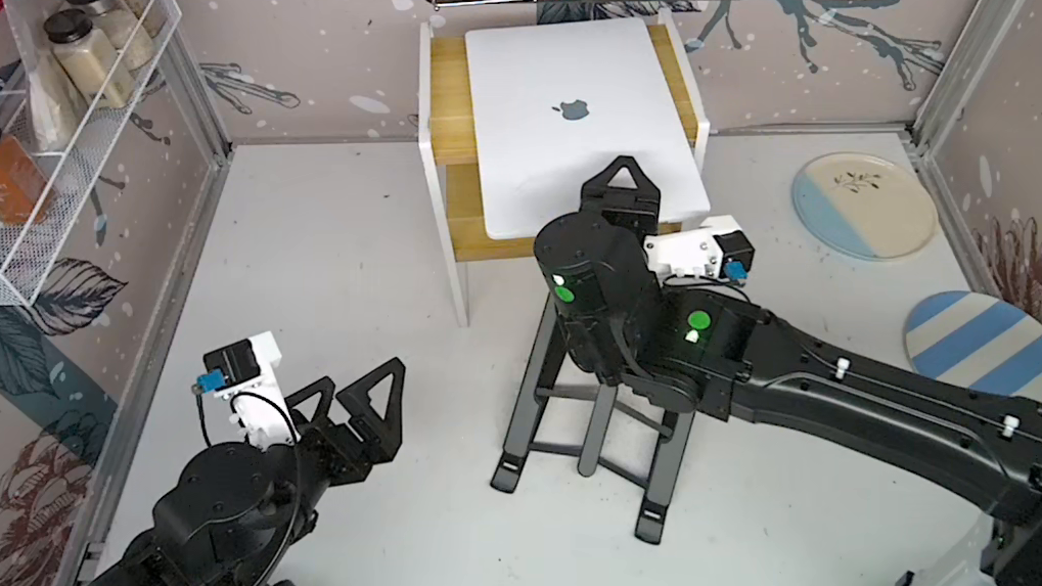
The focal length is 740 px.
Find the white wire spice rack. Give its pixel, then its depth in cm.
(17, 219), 66.4 cm
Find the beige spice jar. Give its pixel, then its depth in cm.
(85, 54), 77.1 cm
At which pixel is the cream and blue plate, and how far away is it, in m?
(855, 204), 1.136 m
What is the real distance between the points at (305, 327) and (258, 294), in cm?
10.3
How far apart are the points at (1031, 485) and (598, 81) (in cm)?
53.2
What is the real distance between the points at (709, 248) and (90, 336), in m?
0.785
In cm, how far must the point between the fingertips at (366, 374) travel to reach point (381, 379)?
6.3
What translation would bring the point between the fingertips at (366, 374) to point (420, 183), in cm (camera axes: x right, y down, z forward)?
3.5, -17.6, 9.2
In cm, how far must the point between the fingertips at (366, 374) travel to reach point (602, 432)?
31.7
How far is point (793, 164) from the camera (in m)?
1.194
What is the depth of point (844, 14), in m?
1.148
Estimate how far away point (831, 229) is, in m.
1.107
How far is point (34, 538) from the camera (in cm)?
82.5
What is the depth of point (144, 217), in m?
1.182
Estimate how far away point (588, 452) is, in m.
0.861
